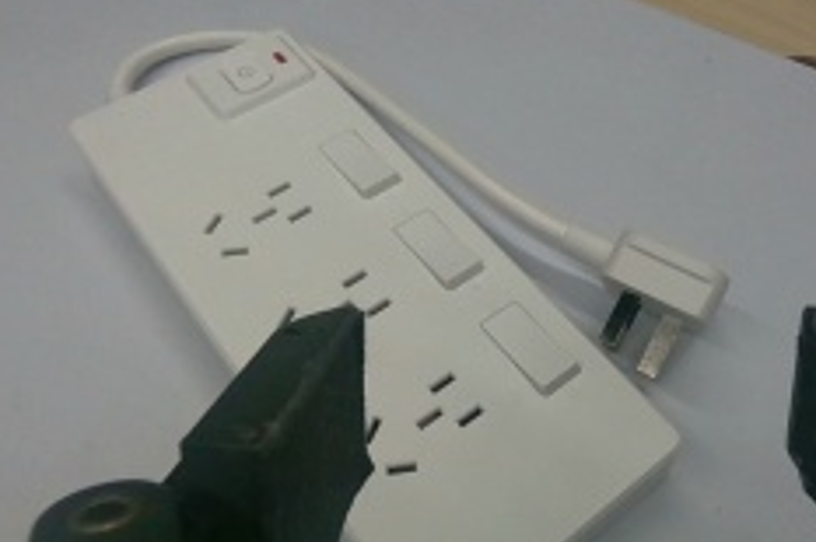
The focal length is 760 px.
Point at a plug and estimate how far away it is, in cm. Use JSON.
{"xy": [663, 281], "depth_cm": 22.2}
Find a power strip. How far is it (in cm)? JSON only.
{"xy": [292, 218], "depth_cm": 24.1}
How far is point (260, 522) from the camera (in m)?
0.069
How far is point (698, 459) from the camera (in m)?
0.229
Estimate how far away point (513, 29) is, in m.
0.328
